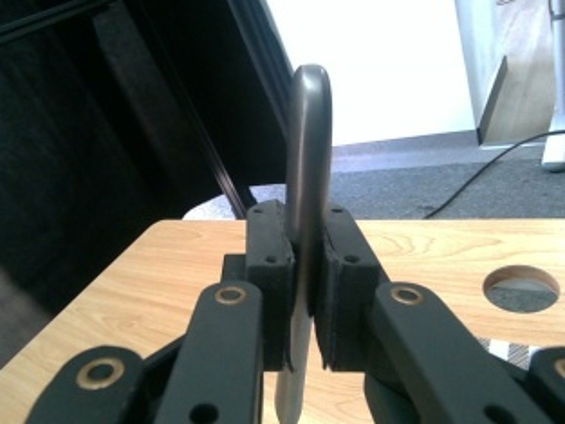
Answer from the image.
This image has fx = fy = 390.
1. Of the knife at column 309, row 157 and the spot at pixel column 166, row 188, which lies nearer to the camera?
The knife at column 309, row 157.
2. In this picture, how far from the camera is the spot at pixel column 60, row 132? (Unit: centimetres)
About 120.9 centimetres.
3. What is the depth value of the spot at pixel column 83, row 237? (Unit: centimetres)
About 128.4 centimetres.
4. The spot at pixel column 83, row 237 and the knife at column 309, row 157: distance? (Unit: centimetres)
About 138.4 centimetres.
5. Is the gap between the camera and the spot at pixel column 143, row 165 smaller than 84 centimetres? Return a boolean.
False
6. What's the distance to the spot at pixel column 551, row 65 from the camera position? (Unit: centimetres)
About 194.0 centimetres.
